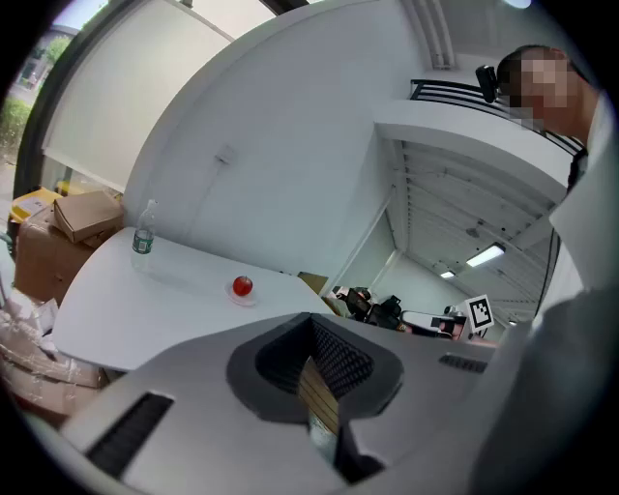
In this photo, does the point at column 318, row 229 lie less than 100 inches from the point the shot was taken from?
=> Yes
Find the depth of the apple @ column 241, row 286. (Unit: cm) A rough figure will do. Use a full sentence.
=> Along the camera's viewing axis, the apple @ column 241, row 286 is 53 centimetres out.
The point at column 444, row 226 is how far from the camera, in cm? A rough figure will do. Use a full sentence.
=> The point at column 444, row 226 is at a depth of 234 centimetres.
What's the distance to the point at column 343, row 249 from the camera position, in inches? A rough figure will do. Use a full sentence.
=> Measured from the camera, the point at column 343, row 249 is 74 inches away.
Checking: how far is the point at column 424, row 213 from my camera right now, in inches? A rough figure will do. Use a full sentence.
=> The depth of the point at column 424, row 213 is 98 inches.
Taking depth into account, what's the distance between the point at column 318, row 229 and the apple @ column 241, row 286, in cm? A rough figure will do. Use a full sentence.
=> A straight line from the point at column 318, row 229 to the apple @ column 241, row 286 would be 93 centimetres long.
